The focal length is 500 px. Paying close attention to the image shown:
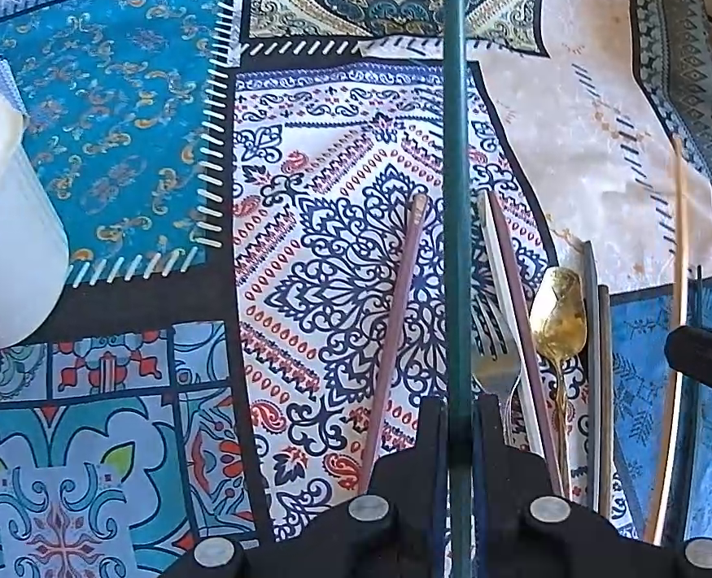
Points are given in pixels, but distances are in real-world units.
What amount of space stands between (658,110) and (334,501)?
1.308ft

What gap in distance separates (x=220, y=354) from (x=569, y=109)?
0.942ft

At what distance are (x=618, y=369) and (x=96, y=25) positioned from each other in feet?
1.443

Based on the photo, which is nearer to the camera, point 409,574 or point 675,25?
point 409,574

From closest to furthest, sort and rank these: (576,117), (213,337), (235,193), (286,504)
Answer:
(286,504)
(213,337)
(235,193)
(576,117)

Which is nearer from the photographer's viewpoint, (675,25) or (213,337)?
(213,337)

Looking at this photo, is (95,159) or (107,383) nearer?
(107,383)

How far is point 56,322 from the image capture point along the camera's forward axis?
0.722 feet

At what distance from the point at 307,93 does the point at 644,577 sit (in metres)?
0.306

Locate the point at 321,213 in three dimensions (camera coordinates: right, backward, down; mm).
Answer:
(-19, -264, -40)

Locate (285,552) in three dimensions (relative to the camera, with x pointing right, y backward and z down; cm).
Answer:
(-1.4, -7.6, 4.4)

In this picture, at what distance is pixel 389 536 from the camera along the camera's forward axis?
7.6 centimetres

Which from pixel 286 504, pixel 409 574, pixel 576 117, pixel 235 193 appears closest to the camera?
pixel 409 574

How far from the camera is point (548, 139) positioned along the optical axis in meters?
0.312

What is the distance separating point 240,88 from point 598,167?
24.5 centimetres

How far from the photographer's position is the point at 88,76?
0.294 metres

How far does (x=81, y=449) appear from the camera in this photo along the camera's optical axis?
0.195 metres

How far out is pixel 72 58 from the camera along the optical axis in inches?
11.88

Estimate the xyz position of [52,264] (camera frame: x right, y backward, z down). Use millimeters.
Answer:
(-152, -215, -11)

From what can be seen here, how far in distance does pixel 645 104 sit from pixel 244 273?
35.4 cm

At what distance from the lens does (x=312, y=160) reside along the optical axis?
278mm

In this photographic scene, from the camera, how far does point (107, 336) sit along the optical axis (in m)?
0.222

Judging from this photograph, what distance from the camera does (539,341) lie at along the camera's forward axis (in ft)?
0.779
